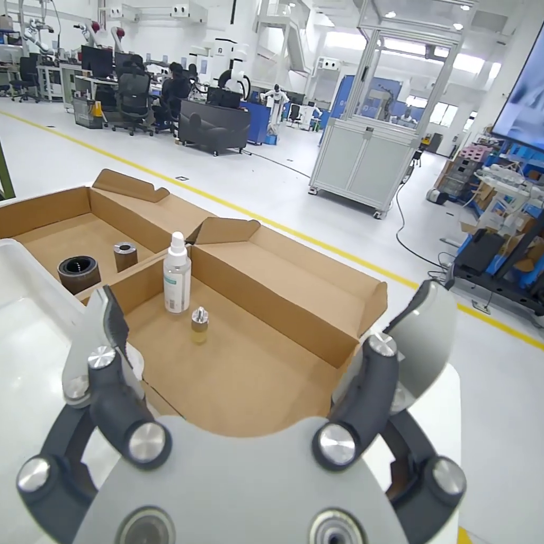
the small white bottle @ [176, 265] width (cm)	3.8
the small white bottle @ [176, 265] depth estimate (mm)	358
